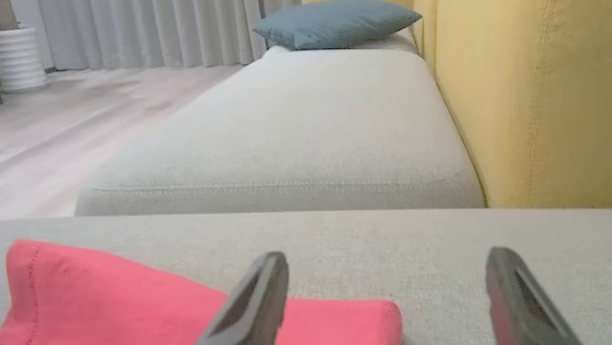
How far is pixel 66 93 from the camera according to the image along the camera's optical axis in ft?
10.622

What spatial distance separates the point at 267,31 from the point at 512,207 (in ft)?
4.911

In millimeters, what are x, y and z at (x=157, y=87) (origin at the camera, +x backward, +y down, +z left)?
(-3261, -507, 893)

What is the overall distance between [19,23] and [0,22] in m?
0.182

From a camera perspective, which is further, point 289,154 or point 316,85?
point 316,85

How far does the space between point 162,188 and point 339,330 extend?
19.27 inches

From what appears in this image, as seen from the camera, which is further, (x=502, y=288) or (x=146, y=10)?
(x=146, y=10)

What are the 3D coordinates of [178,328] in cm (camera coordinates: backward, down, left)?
(-22.7, 7.1, 5.7)

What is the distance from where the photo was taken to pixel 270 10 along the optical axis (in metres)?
3.796

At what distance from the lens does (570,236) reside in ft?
1.216

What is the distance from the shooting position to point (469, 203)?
63.6 cm

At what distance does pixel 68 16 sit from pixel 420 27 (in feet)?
10.225

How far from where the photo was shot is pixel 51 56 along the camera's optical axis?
4.163 meters

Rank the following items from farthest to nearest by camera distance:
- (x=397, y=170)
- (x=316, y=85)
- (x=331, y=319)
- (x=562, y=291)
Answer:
(x=316, y=85) > (x=397, y=170) > (x=562, y=291) > (x=331, y=319)

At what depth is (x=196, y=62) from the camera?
4.014 m

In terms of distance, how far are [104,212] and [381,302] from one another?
0.526 meters

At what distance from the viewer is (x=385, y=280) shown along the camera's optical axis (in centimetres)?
32.4

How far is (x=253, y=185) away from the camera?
2.148ft

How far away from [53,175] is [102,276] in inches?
68.26

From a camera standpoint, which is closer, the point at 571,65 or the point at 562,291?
the point at 562,291

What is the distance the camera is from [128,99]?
295.1 cm

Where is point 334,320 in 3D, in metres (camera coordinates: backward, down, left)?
(-0.241, 0.074, -0.014)

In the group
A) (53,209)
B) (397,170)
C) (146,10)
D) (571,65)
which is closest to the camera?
(571,65)
